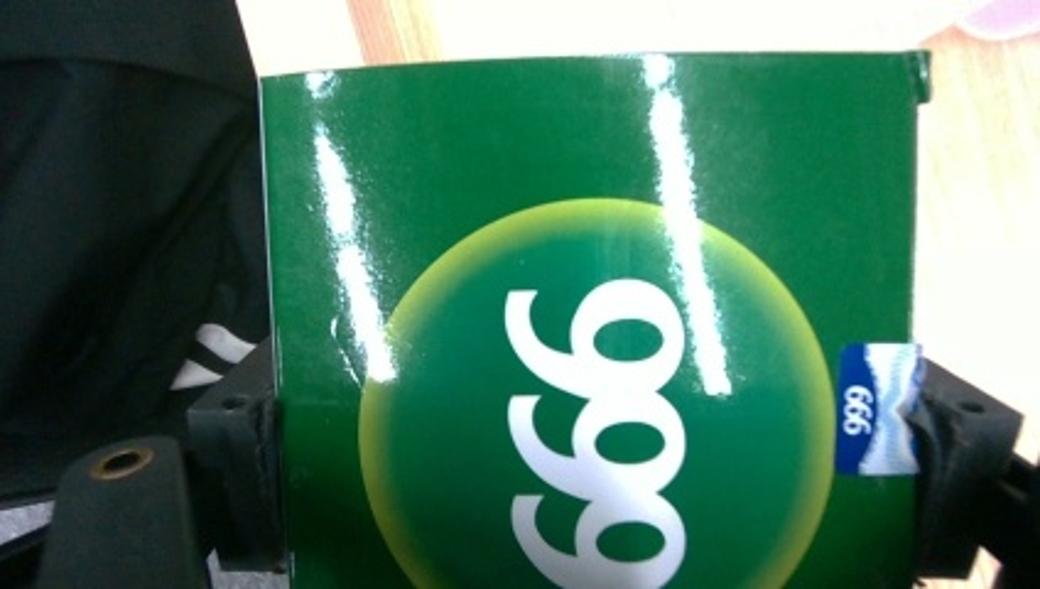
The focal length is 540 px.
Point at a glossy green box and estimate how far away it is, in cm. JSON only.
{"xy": [594, 239], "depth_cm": 6.3}
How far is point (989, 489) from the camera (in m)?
0.067
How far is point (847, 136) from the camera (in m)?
0.062
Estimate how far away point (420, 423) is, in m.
0.066
